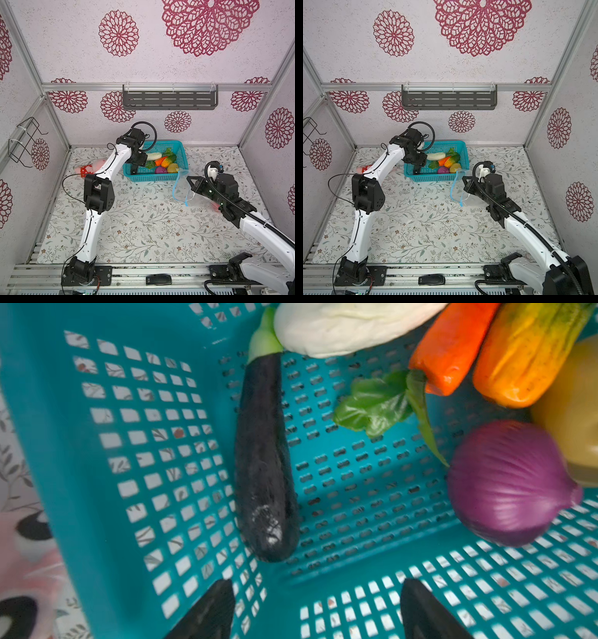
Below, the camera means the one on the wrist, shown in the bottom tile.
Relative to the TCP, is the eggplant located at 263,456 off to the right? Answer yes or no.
No
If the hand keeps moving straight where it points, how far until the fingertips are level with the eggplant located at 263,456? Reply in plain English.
Around 8.2 centimeters to go.
